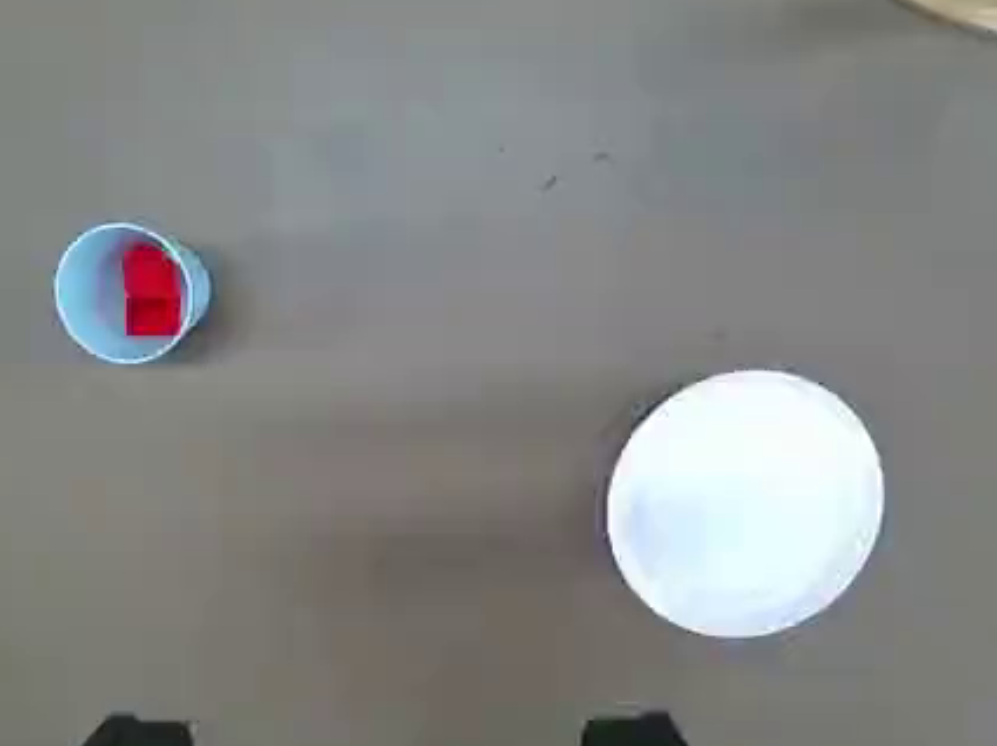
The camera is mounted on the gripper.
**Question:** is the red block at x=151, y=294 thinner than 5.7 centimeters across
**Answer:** Yes

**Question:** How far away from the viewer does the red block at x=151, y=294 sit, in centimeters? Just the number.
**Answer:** 55.6

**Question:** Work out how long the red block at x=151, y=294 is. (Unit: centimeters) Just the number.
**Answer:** 5.7

